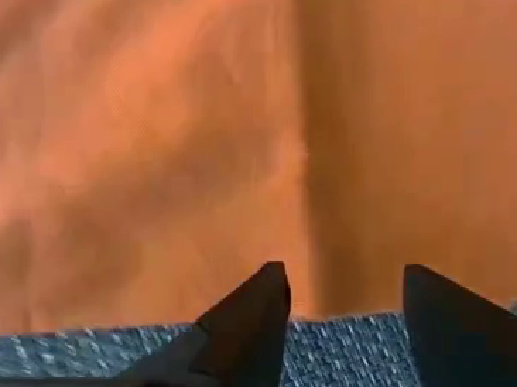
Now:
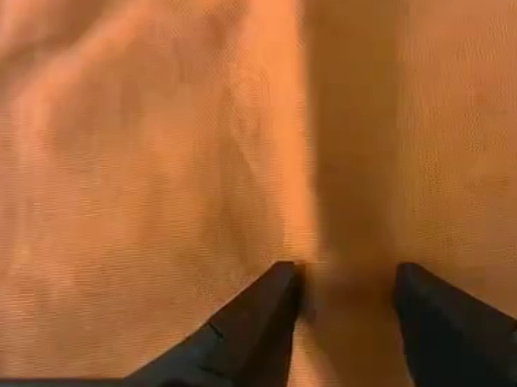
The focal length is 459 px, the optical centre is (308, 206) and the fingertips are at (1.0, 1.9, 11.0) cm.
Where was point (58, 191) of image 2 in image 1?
[75, 109]
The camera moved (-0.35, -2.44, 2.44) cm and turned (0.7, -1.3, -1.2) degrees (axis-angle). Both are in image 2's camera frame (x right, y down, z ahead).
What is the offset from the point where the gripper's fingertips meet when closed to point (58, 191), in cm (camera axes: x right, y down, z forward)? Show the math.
Match in image 1: (75, 109)
Lens distortion: small
Corrected for the turn = (75, 109) rotated by (-0.7, 1.3, 1.2) degrees = (91, 111)
Shift in y = 111 - 191 = -80 px
Pixels from centre = 111 - 206 = -95 px
Depth = (focal length * move down - pixels from centre * move ahead) / shift = (459 * (-2.44) - (-95) * 2.44) / (-80) = (-1119.96 - (-231.8)) / (-80) = -888.16 / (-80) = 11.1 cm
Right of the camera = (x - centre x) * depth / focal length = (58 - 308) * 11.1 / 459 = -6.0 cm
Down from the camera = (y - centre y) * depth / focal length = (191 - 206) * 11.1 / 459 = -0.4 cm
From the fingertips = (right, down, depth) - fingertips = (-6.0, -0.4, 11.1) - (1.0, 1.9, 11.0) = (-7.0, -2.3, 0.1) cm
If I closed now, would that point be between the fingertips? no
